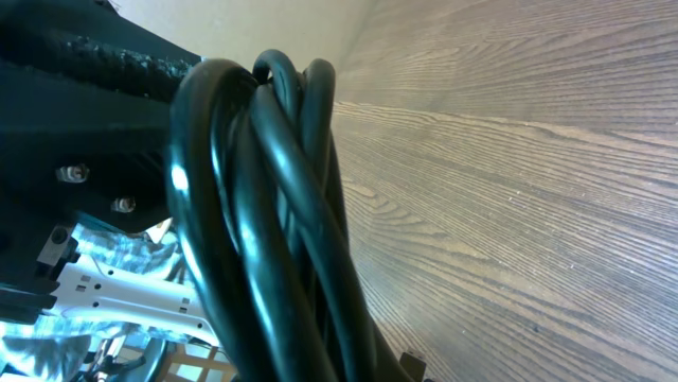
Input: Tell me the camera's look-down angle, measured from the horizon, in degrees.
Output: 29
